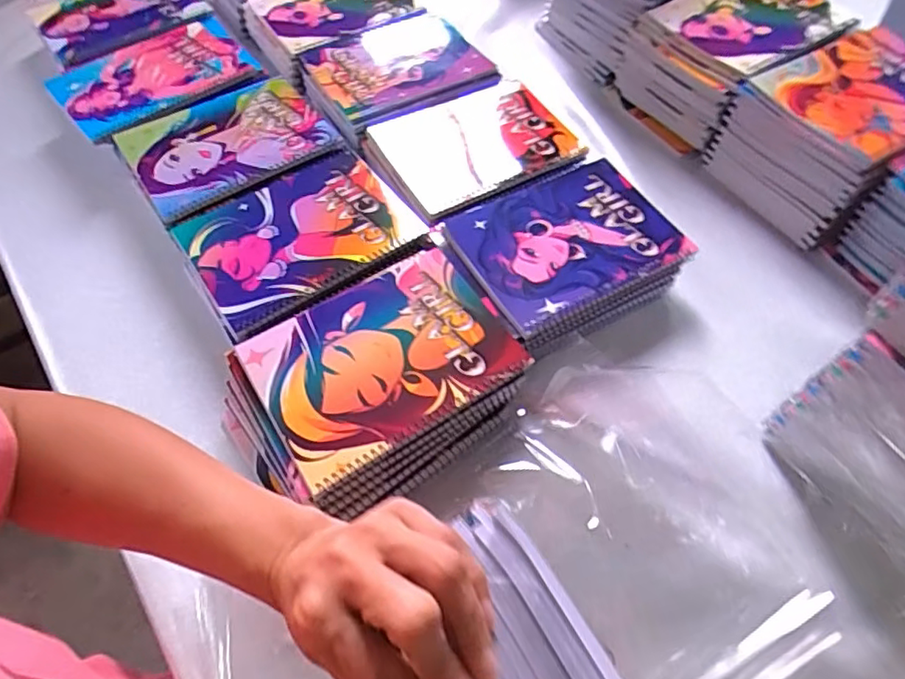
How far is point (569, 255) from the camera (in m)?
0.55
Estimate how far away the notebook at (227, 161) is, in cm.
63.4
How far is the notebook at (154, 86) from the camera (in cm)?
69.8
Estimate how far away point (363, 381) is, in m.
0.47
